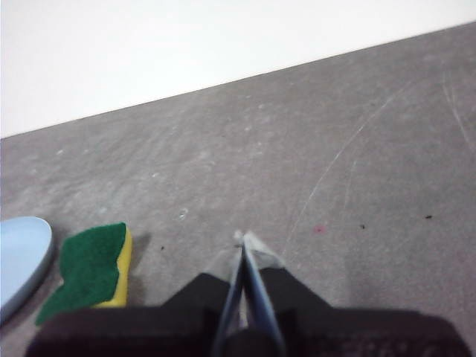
| approach-axis distance from fingertips to the sponge located at 88,271 | 12.9 centimeters |
| approach-axis distance from fingertips to the plate located at 22,256 | 21.5 centimeters |
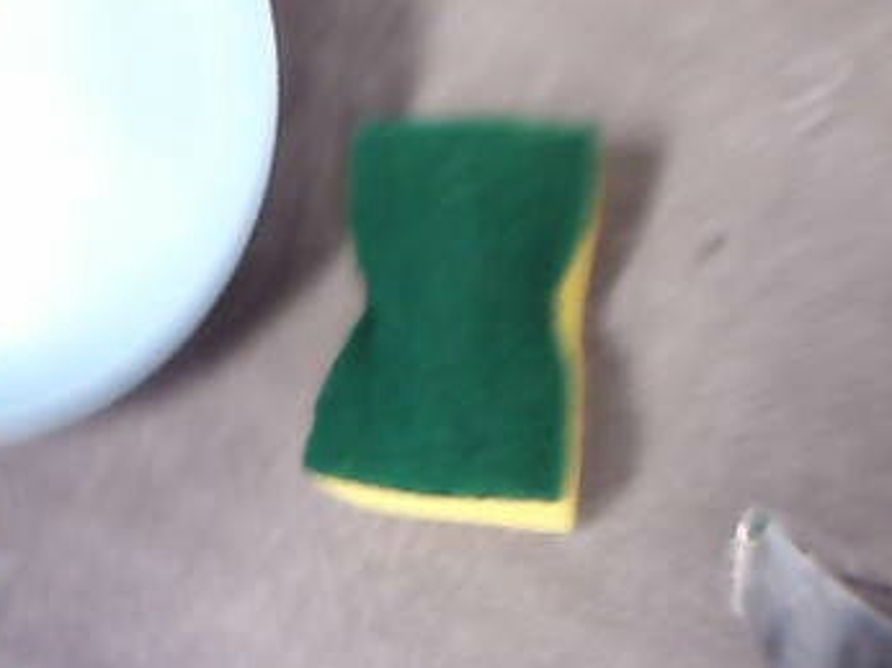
| approach-axis distance from fingertips to the cloth located at 460,321 | 15.3 centimeters |
